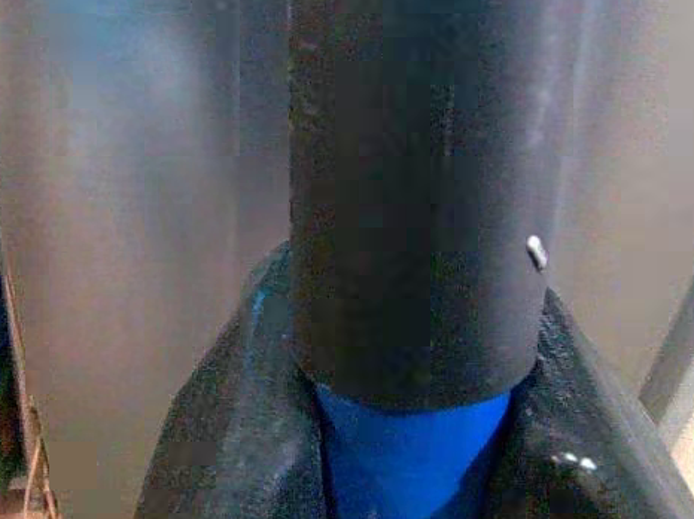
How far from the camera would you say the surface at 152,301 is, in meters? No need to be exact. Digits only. 0.40
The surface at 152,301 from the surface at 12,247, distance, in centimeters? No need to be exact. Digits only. 9
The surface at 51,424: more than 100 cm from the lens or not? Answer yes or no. No
